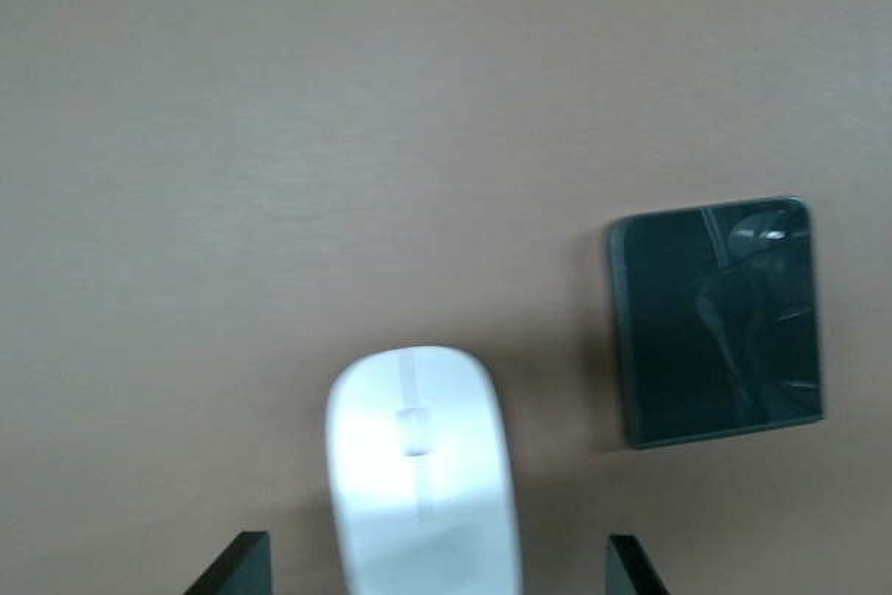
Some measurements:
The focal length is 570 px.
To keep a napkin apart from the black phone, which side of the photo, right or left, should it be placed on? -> Left.
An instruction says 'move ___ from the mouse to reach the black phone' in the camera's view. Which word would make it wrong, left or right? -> Left.
